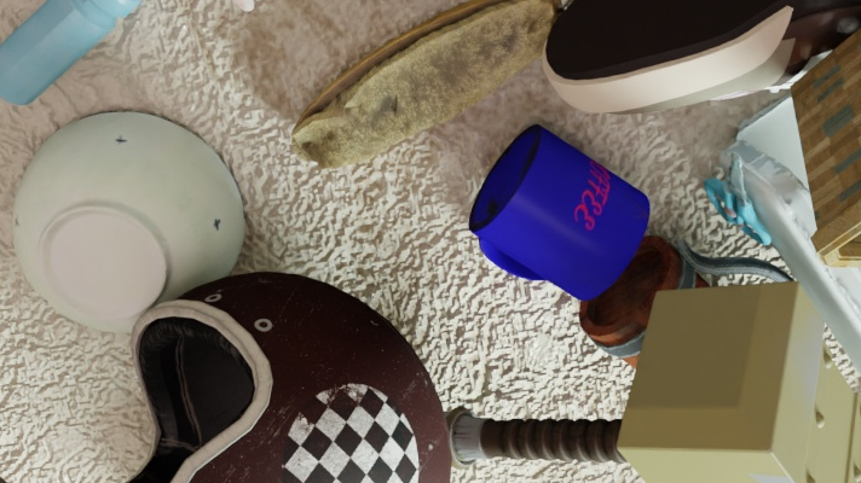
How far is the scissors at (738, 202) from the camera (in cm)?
66.9
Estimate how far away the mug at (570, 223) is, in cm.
71.0
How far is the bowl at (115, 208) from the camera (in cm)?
72.3
